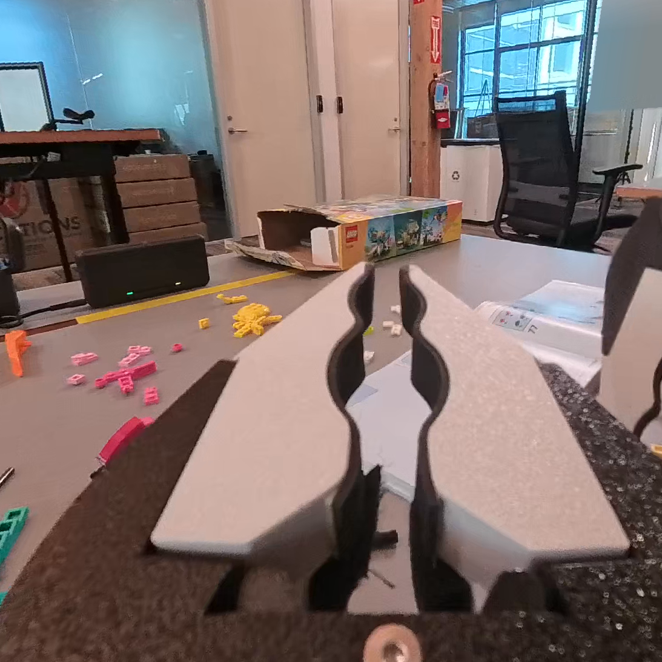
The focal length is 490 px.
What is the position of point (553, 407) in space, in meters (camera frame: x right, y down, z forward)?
(0.039, 0.013, 0.082)

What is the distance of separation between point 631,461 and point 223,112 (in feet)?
14.635

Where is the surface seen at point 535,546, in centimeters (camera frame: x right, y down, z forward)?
(2.7, 2.8, 6.2)

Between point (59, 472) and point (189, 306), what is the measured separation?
26.9 centimetres

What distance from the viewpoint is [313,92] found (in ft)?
14.731

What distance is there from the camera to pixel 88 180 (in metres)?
3.796

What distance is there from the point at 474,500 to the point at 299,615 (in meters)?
0.028

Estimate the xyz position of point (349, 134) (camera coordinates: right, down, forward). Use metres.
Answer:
(0.209, -2.004, 4.876)

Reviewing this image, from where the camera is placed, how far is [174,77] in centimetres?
385.7

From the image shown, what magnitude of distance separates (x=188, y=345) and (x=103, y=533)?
368 mm

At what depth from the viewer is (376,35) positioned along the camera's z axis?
15.588 ft

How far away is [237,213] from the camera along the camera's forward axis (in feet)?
14.230

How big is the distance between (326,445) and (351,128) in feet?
17.150

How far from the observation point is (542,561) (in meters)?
0.061

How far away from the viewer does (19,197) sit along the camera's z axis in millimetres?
3554

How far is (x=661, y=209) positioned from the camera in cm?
18.7

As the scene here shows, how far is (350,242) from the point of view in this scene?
0.622 metres

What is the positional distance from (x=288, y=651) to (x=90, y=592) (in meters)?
0.027
